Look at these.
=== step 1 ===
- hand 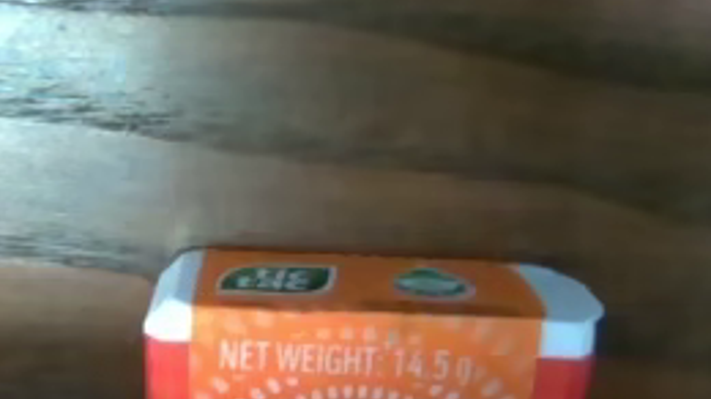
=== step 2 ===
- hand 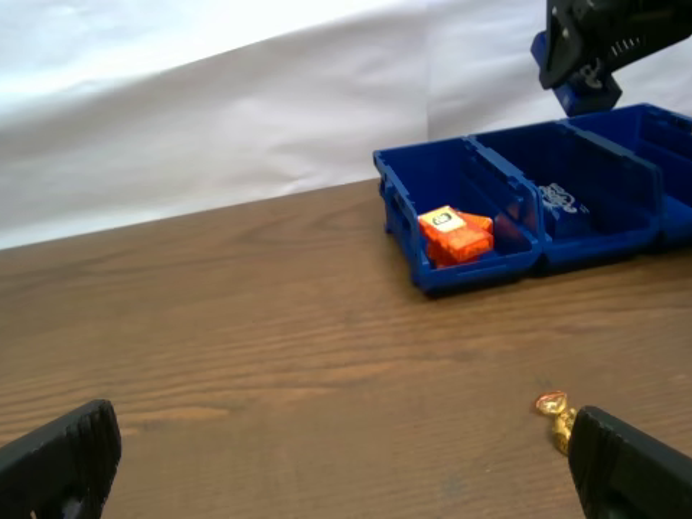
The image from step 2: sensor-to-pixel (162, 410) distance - 33.0 cm
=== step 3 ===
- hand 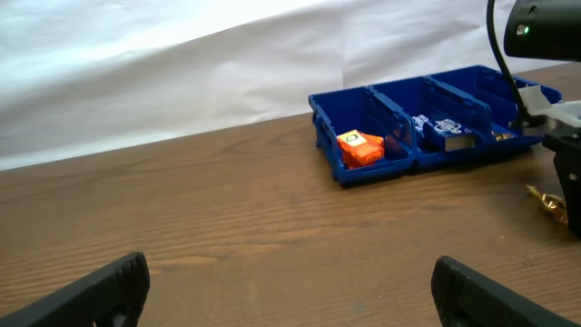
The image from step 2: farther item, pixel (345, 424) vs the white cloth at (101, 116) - the white cloth at (101, 116)
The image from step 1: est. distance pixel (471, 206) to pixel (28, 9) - 4.6 cm
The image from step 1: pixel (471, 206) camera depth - 8.8 cm
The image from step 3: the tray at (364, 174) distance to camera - 37.8 cm
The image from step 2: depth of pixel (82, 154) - 56.0 cm
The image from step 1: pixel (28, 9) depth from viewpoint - 8.0 cm
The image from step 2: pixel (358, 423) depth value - 30.1 cm
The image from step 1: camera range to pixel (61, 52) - 8.1 cm
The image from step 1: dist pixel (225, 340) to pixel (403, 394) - 1.6 cm
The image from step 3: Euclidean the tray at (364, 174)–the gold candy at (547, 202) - 19.4 cm
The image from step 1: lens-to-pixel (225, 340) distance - 7.4 cm
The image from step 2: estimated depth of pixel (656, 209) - 37.8 cm
